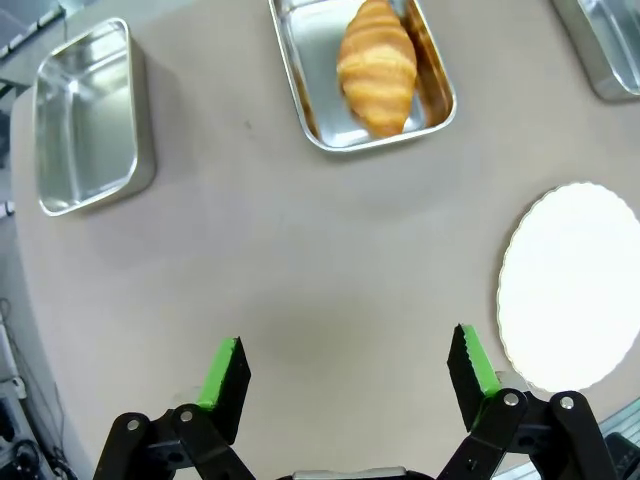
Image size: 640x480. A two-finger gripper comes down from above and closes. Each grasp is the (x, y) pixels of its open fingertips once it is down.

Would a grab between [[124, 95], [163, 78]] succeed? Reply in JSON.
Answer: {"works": true}

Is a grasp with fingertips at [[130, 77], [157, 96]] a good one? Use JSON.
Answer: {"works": false, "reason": "slips"}

